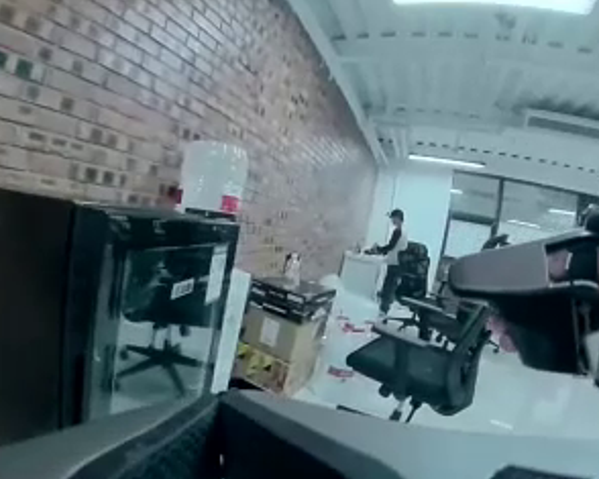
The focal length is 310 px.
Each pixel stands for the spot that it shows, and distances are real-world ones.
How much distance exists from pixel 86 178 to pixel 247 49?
3.627 feet

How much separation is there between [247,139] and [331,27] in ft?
6.207

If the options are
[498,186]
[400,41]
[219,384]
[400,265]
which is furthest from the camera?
[498,186]

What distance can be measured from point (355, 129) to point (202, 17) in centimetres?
302.4

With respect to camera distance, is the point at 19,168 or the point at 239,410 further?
the point at 19,168

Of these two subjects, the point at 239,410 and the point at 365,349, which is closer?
the point at 239,410

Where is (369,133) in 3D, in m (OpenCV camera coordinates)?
(1.046, -1.500, 4.428)

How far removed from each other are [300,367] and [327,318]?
386mm

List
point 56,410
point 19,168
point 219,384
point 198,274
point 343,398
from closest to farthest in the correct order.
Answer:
point 56,410 → point 198,274 → point 19,168 → point 219,384 → point 343,398

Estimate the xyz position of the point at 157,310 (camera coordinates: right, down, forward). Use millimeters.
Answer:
(-185, 98, 378)

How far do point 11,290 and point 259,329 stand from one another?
1603 millimetres

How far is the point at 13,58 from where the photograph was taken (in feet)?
1.571

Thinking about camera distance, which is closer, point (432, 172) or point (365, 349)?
point (365, 349)

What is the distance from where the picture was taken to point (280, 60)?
1772 millimetres

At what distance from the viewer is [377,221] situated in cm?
557.0

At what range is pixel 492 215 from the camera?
5290 mm

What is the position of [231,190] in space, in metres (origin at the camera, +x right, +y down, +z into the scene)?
(-0.239, -0.177, 1.082)

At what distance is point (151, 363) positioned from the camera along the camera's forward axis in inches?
15.17

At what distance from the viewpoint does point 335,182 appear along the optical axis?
3.352 m

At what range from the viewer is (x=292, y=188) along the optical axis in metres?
2.298

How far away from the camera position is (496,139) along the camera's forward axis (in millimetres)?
4488

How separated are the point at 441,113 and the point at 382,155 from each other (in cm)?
132.9

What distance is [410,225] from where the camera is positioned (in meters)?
5.433
